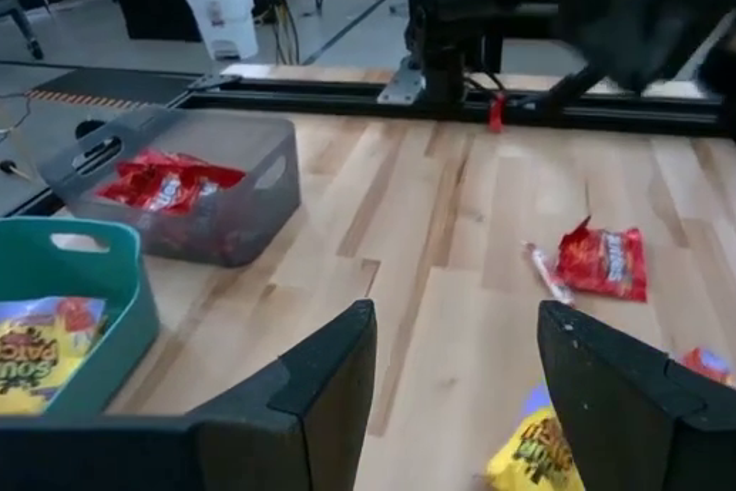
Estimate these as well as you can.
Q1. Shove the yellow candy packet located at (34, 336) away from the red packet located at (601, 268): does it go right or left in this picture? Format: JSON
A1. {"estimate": "left"}

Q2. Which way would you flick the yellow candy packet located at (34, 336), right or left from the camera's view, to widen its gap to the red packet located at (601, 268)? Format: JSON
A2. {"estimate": "left"}

